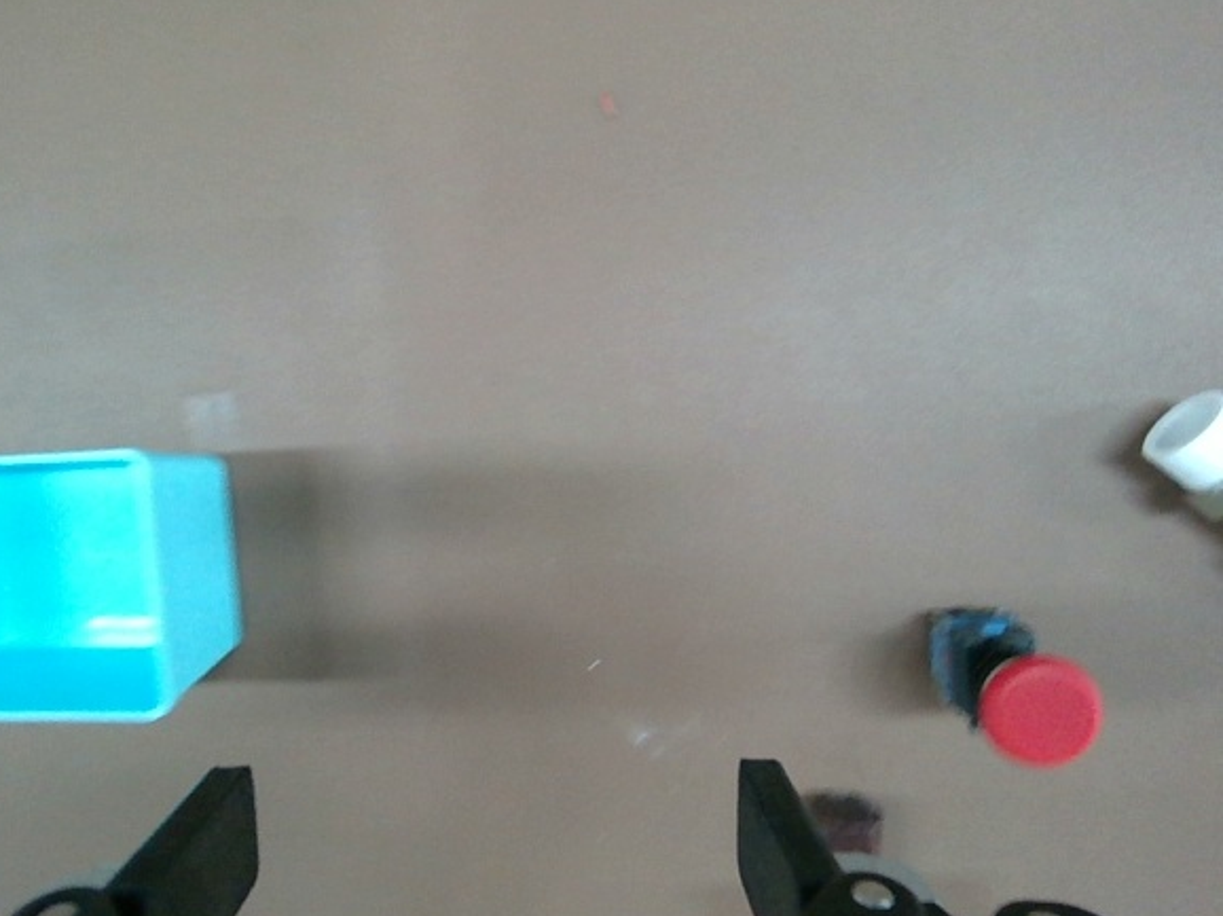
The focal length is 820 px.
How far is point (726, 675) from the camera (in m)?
0.372
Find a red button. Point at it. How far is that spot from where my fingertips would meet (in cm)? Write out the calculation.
Where the fingertips would meet: at (501, 782), depth ~ 16.4 cm
Red button: at (1042, 711), depth ~ 28.5 cm
Ahead = object depth - fingertip depth = 28.5 - 16.4 = 12.1 cm
Right of the fingertips ~ 18.2 cm
Down from the fingertips ~ 2.2 cm
Straight-line distance = sqrt(ahead**2 + right**2 + down**2) = sqrt(12.1**2 + 18.2**2 + 2.2**2) = 22.0 cm
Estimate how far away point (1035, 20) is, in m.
0.326
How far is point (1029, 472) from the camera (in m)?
0.345
